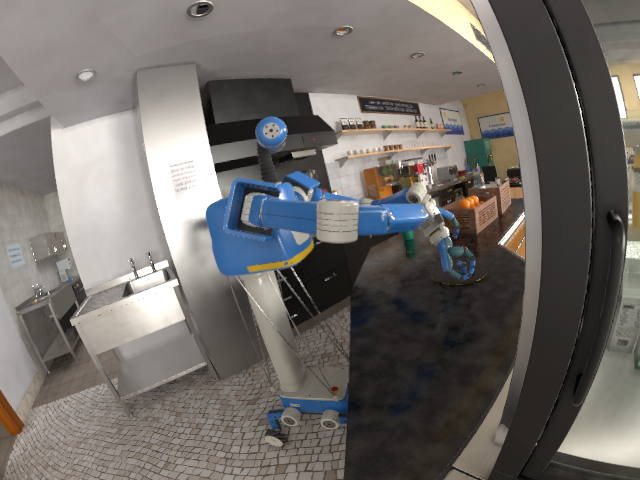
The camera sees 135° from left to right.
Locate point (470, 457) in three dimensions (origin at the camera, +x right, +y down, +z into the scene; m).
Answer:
(0.233, 0.337, 0.278)

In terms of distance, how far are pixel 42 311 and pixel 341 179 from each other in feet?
15.63

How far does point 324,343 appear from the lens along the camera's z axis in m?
2.17

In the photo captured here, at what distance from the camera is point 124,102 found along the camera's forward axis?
172.5 cm

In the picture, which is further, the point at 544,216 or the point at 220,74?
the point at 220,74

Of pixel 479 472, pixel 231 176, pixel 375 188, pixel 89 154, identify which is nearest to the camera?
pixel 479 472

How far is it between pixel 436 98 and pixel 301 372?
16.816 ft

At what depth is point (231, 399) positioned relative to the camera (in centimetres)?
164.1

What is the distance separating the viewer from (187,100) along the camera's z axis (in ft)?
5.35

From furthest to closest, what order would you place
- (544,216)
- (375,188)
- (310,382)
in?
(375,188) > (310,382) > (544,216)

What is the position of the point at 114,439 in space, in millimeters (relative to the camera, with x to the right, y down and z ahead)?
(-1486, 1443, 1176)

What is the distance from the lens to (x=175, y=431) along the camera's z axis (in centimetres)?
132.6

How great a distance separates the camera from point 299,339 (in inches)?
91.00

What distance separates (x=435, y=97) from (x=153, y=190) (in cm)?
485.0

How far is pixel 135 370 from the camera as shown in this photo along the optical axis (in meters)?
1.77

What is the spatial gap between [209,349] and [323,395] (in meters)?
1.08

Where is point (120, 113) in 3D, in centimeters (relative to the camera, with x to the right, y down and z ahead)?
(-186.5, -118.2, 186.3)

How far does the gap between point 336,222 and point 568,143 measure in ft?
1.58

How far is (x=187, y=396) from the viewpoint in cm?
170.0

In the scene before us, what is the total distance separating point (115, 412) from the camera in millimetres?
1466

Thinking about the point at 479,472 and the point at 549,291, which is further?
the point at 479,472

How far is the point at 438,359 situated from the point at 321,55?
8.202 feet

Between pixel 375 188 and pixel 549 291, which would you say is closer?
pixel 549 291
